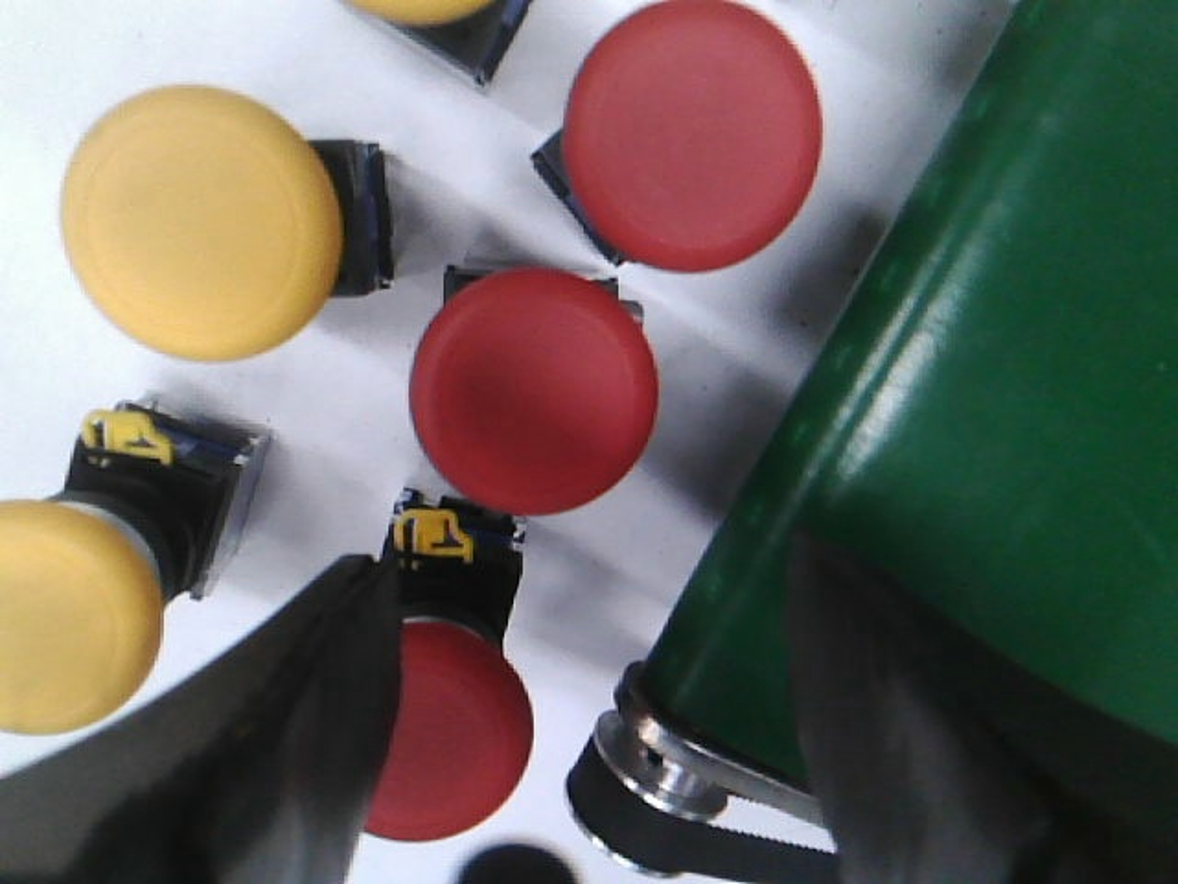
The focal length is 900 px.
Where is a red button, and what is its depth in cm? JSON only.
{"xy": [692, 118], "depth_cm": 13.0}
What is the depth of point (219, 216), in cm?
12.8
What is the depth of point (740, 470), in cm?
22.2
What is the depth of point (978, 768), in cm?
7.5
